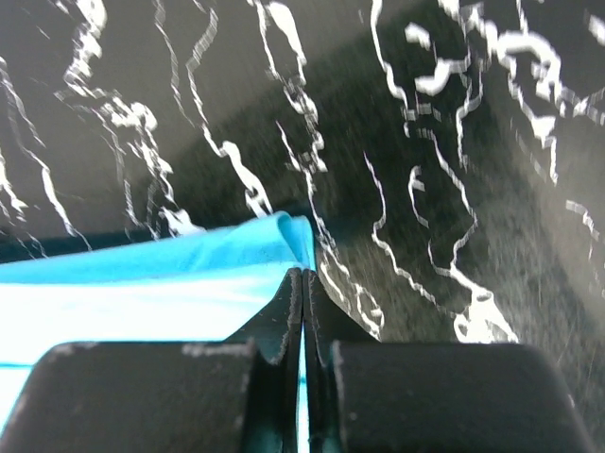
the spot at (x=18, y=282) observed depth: 9.9 inches.
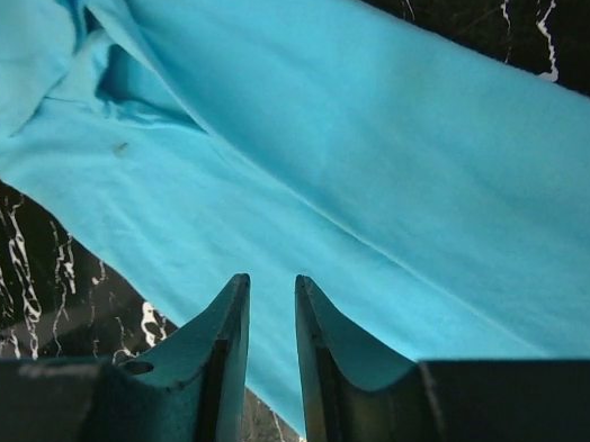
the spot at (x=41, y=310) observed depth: 14.6 inches.
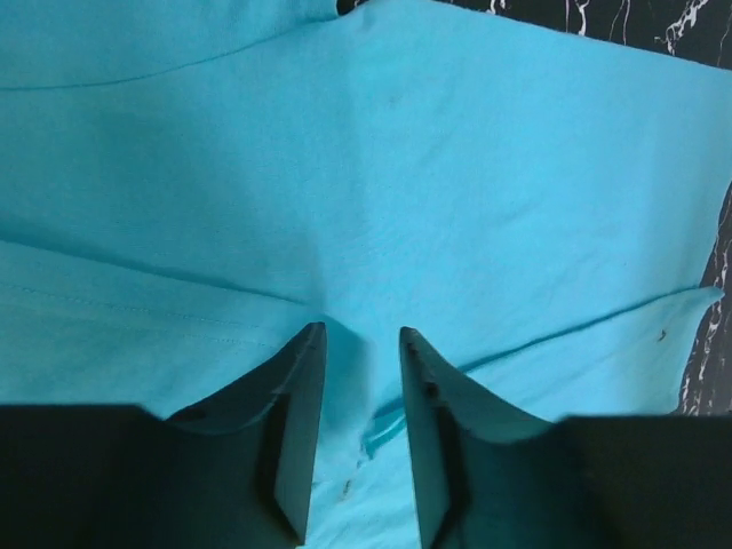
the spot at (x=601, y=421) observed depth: 1.3 inches.
